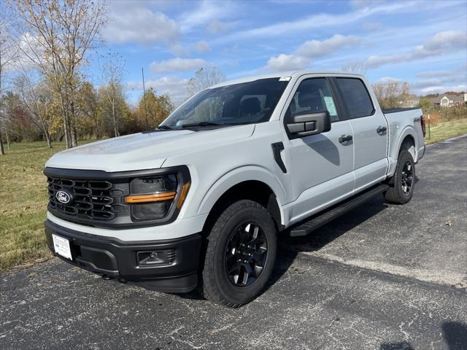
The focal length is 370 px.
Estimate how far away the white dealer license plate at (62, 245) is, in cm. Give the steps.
Opposite edges: (52, 234), (72, 260)
Actual span ≈ 25.7 cm
Span in pixels = √((72 − 52)² + (260 − 234)²) = 33 px
Distance = focal length × actual span / span in pixels = 370 × 25.7 / 33 = 288.2 cm
